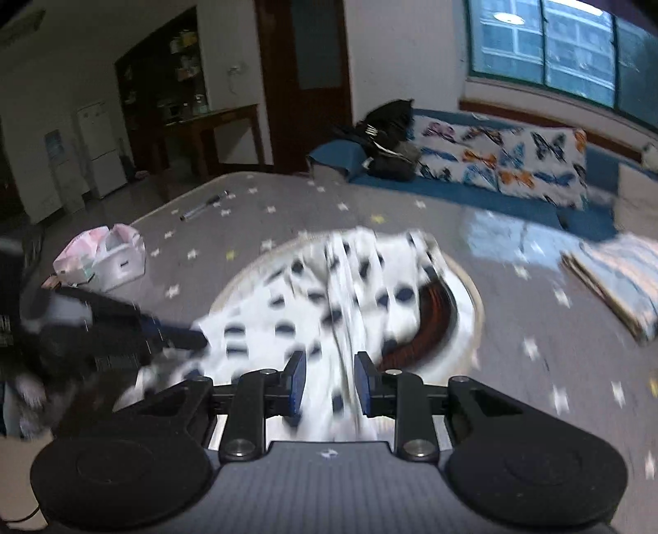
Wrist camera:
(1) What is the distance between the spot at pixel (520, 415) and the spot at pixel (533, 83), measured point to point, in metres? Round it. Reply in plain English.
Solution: That's roughly 2.8 m.
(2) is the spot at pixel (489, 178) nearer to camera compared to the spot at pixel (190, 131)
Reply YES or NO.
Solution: YES
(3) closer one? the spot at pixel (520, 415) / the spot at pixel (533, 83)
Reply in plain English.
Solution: Going with the spot at pixel (520, 415).
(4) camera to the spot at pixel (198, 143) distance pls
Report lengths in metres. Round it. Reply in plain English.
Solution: 2.1 m.
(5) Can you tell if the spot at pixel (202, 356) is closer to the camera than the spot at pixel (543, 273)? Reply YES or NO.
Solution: YES
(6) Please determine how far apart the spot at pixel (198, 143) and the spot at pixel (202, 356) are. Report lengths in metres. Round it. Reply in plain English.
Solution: Around 2.3 m, point to point.
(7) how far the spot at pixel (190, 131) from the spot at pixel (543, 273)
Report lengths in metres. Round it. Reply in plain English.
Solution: Just about 2.4 m.
